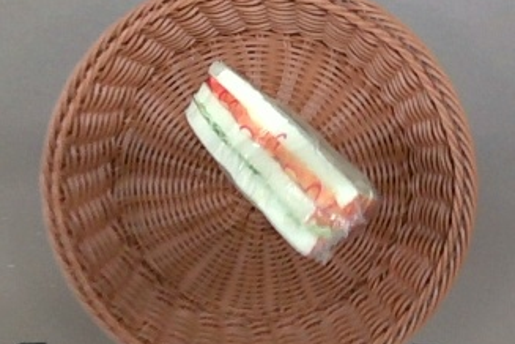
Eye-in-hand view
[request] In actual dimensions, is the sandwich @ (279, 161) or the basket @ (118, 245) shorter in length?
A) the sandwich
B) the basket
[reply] A
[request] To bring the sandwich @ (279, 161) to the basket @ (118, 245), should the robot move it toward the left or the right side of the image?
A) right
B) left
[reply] B
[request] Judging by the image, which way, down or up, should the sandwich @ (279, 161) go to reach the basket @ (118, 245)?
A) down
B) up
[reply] A
